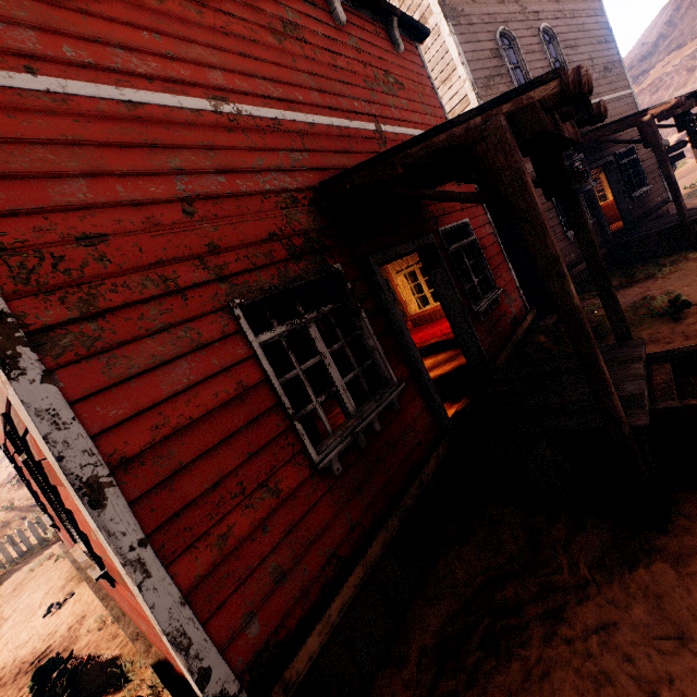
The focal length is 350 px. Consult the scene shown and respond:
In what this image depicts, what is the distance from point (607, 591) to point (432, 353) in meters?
5.83

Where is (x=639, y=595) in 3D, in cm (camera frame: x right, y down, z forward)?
(217, 184, 260)

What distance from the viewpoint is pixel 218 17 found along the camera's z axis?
3.40 m

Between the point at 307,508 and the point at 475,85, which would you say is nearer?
the point at 307,508

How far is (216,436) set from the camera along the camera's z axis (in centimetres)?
239

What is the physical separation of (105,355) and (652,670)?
389 cm

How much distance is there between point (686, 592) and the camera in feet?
8.11

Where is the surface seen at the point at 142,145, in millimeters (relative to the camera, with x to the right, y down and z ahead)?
(-1505, -1481, 2541)

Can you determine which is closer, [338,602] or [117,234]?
[117,234]

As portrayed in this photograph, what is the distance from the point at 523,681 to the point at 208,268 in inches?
147

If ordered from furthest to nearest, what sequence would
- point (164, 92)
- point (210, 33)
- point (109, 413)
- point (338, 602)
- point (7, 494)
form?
point (7, 494) → point (210, 33) → point (164, 92) → point (338, 602) → point (109, 413)

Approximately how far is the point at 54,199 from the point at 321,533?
2.90 meters

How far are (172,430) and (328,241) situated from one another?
240cm

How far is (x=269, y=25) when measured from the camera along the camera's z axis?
154 inches

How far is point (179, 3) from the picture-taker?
3.11 metres

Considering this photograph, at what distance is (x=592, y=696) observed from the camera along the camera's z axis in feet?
7.20

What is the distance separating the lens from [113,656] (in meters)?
4.74

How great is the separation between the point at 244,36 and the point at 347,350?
11.1ft

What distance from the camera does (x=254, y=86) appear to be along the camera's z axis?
3504 mm

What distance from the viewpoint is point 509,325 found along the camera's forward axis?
6770 mm

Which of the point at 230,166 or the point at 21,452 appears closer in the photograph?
the point at 230,166

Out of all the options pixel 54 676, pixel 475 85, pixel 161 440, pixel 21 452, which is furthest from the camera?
pixel 475 85

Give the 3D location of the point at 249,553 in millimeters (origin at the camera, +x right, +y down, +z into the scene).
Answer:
(-666, 1388, 2355)
